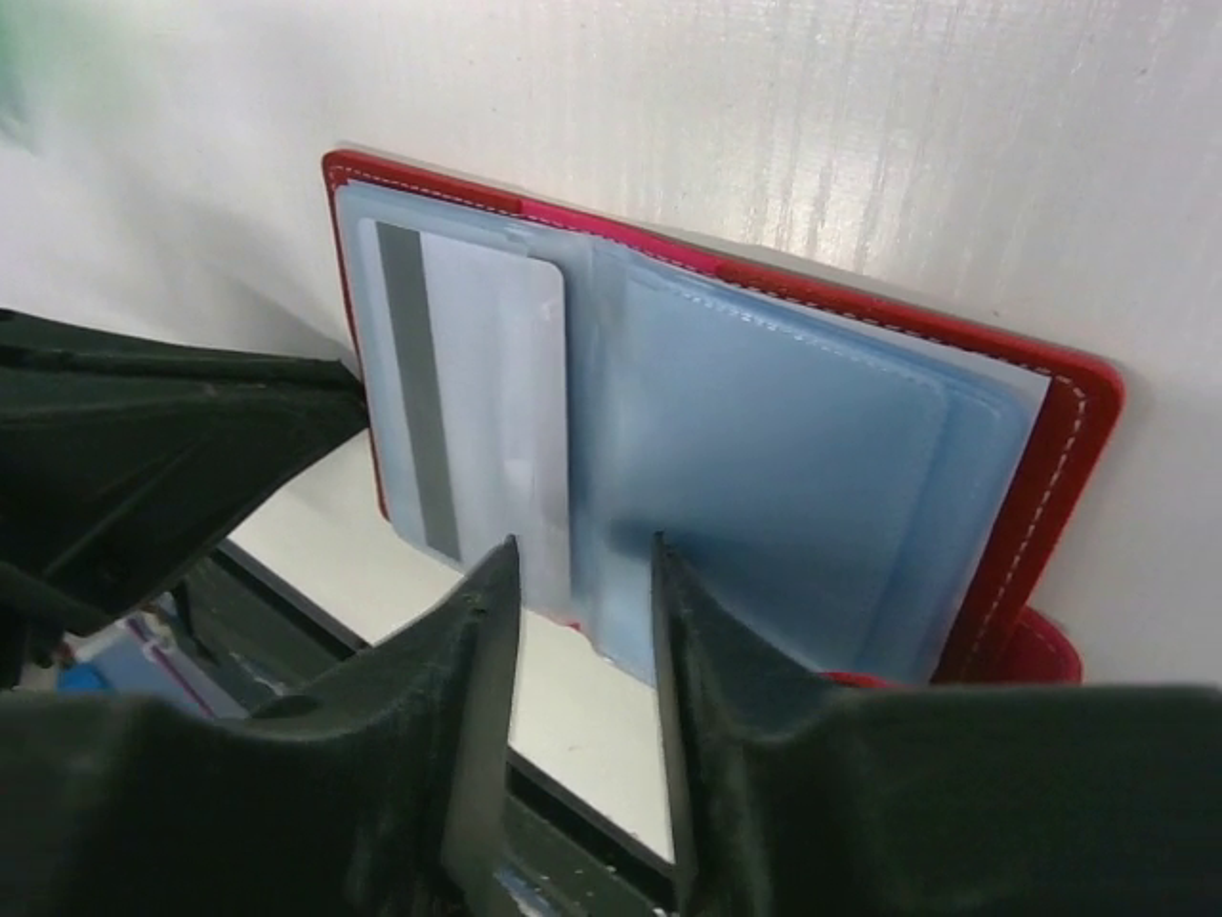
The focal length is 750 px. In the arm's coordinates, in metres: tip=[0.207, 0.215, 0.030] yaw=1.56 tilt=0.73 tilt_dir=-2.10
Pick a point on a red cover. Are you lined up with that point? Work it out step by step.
Red cover: at (1003, 640)
Where the gripper would land if lowered vertically: (616, 537)
Error right in the image ≈ 0.073 m
Error up in the image ≈ 0.011 m, after correcting for the viewing angle (in raw pixels, the point is below the landing spot)
Image right, in the arm's axes = (cos(yaw), sin(yaw)) = (cos(1.56), sin(1.56)) = (0.011, 1.000)
Image up, in the arm's axes = (-sin(yaw), cos(yaw)) = (-1.000, 0.011)
Move = error right × image right + error up × image up = 0.073 × (0.011, 1.000) + 0.011 × (-1.000, 0.011) = (-0.010, 0.073) m
Target = tip + move = (0.207, 0.215) + (-0.010, 0.073) = (0.197, 0.288) m
Distance to move = √((-0.010)² + 0.073²) = 0.074 m
Lined up (within 0.02 m)? 0.074 ≥ 0.02, so no
